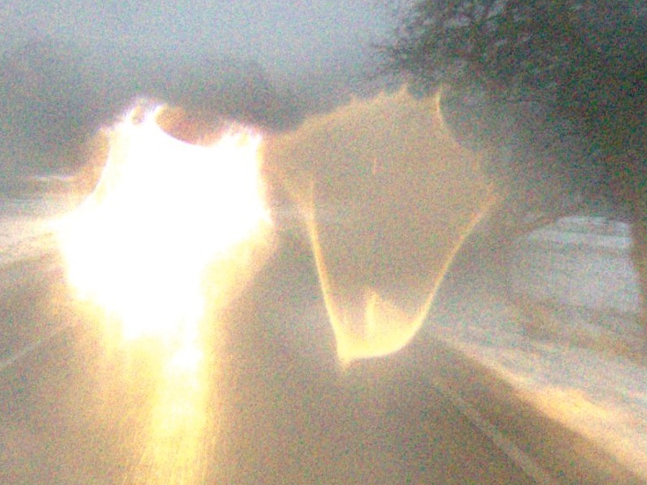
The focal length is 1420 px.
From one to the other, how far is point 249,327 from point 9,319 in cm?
341

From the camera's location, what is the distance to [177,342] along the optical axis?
14.9 meters

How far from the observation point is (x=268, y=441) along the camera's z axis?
9.23 metres

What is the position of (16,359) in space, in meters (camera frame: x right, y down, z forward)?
(-3.00, 1.09, 13.80)

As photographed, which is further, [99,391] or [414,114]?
[414,114]

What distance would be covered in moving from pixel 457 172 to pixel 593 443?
22.5 metres

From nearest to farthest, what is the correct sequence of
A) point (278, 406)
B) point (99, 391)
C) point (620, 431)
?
point (620, 431) → point (278, 406) → point (99, 391)

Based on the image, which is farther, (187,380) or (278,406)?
(187,380)

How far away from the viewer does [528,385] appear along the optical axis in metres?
11.9

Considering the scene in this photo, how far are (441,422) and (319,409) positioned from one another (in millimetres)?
1029

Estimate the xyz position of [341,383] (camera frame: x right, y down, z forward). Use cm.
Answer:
(15, 114, 1215)

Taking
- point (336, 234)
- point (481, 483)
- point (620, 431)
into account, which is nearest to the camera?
point (481, 483)

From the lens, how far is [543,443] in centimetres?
923

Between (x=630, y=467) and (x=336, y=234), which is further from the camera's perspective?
(x=336, y=234)

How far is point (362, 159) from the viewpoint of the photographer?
2753cm

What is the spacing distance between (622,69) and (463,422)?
11.2 m

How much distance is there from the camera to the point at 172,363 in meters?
13.3

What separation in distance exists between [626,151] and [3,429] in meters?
13.2

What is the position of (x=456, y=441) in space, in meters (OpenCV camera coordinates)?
(0.85, 1.21, 9.16)

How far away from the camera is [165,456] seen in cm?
872

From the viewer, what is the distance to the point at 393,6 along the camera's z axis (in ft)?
69.7

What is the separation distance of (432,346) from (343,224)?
39.8 ft

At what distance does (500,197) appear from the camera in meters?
32.3
